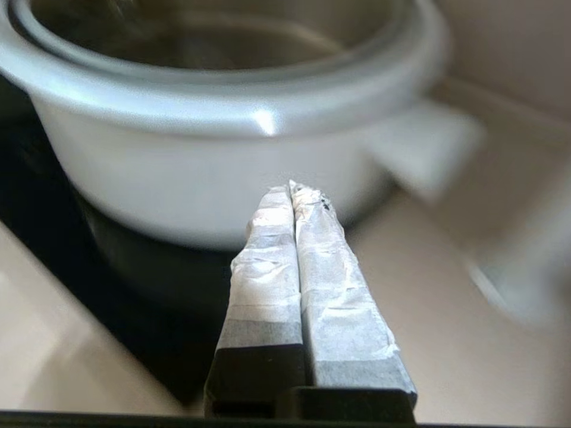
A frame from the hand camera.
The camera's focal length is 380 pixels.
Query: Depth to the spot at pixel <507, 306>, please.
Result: 0.28 m.
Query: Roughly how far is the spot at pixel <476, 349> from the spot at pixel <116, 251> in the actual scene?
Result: 0.26 m.
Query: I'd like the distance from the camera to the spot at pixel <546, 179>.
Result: 0.35 m.
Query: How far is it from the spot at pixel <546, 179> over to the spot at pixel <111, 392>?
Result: 0.38 m.
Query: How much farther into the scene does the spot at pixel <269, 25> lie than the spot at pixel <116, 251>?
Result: 0.16 m.
